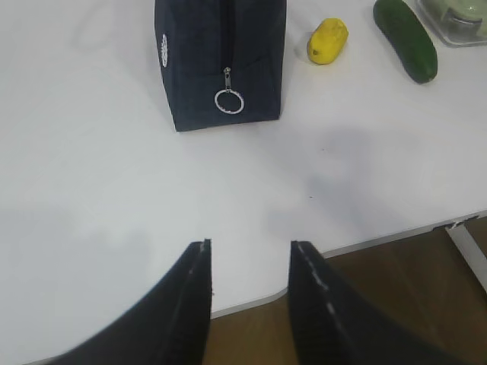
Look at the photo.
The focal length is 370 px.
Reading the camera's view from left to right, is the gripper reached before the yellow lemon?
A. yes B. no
A.
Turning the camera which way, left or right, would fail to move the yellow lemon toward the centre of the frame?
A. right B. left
B.
